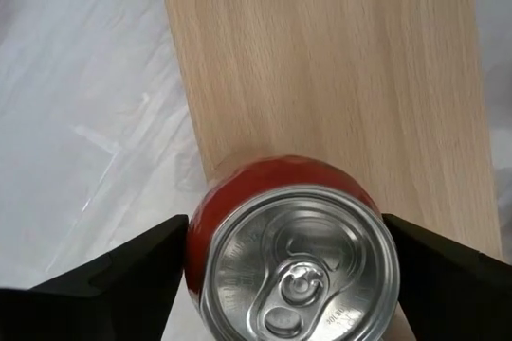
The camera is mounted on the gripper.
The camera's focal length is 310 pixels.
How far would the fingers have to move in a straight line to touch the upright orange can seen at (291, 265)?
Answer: Around 3.0 cm.
